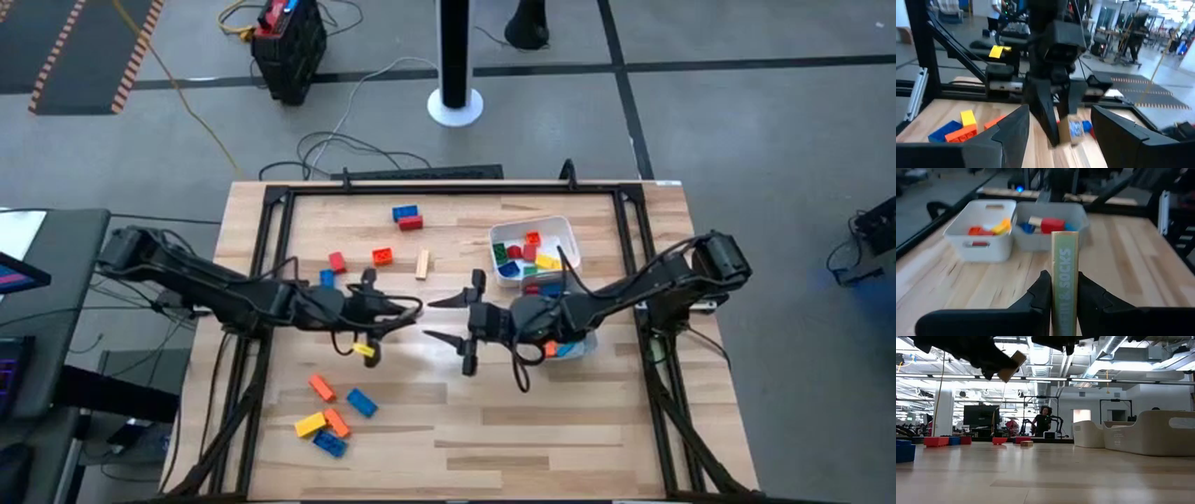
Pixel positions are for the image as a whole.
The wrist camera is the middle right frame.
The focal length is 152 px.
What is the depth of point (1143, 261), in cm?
39.6
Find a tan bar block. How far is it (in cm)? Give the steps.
Position in the image: (1064, 280)
Edge pixels: (1051, 283), (1077, 283)
Size in pixels = 1077 − 1051 = 26 px
Actual size ≈ 1.3 cm
Depth = focal length × actual size / size in pixels = 152 × 1.3 / 26 = 7.6 cm
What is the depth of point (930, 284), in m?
0.316
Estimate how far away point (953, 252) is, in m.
0.396
